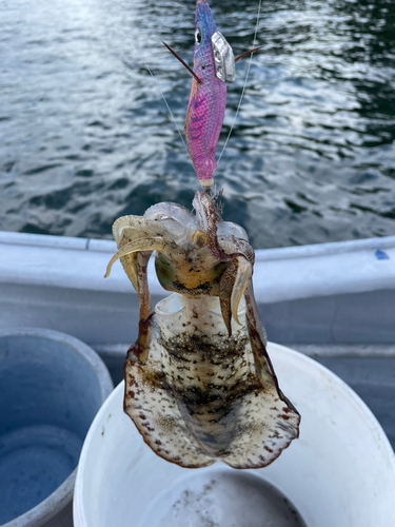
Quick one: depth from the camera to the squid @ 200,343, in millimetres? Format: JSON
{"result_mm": 291}

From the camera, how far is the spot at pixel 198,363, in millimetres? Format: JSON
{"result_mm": 296}

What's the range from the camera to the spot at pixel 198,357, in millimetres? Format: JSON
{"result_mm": 294}

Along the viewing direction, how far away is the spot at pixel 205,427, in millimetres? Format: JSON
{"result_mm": 329}

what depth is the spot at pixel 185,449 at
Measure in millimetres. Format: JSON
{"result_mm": 375}

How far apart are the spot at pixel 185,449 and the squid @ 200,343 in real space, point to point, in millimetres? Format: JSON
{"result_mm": 121}

